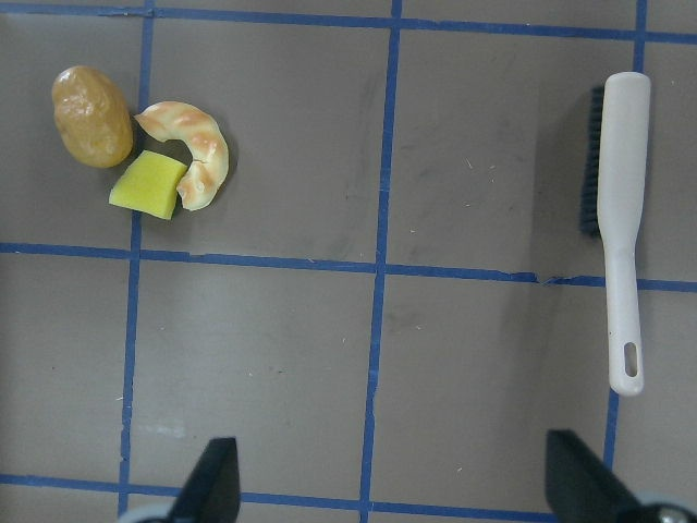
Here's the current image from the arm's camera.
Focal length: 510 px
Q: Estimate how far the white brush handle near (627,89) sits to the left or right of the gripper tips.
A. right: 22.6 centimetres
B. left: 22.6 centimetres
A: A. right: 22.6 centimetres
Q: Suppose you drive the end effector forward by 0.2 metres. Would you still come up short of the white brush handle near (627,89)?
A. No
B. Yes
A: B. Yes
